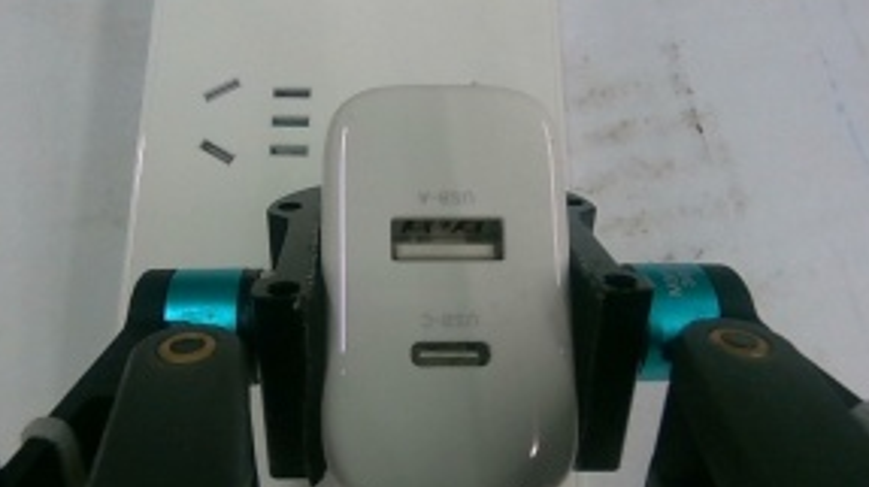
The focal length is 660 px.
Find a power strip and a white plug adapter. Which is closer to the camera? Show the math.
Power strip: pixel (316, 10), depth ≈ 13.9 cm
White plug adapter: pixel (449, 406), depth ≈ 8.5 cm
Comparison: 8.5 < 13.9
Closer: white plug adapter
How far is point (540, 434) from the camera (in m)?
0.084
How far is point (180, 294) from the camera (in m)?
0.089
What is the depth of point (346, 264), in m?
0.090
